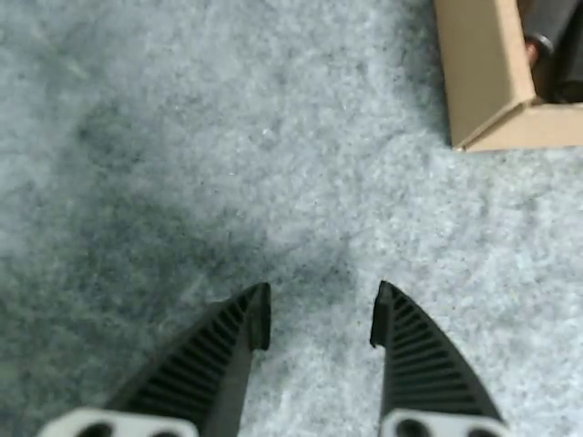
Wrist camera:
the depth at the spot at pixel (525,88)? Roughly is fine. 105 mm
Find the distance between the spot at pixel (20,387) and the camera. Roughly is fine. 124 mm
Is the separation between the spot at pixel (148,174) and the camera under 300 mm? yes
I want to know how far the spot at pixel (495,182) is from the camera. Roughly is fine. 144 mm
